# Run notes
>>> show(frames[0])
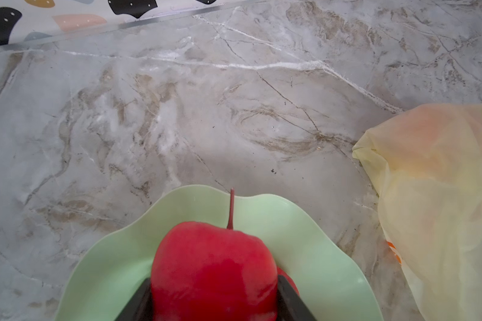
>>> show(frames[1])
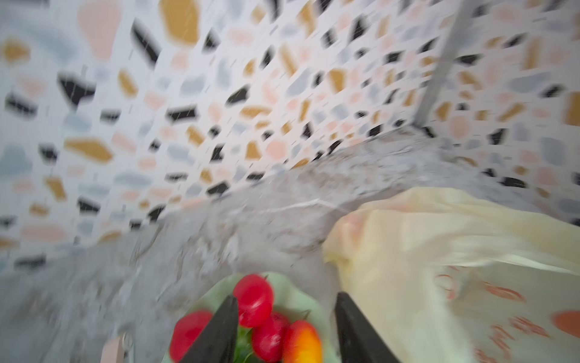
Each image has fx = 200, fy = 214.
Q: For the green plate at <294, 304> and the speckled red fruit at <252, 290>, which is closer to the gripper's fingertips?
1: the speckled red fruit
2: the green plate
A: 1
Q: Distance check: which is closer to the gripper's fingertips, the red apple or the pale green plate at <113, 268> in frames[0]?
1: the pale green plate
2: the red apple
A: 2
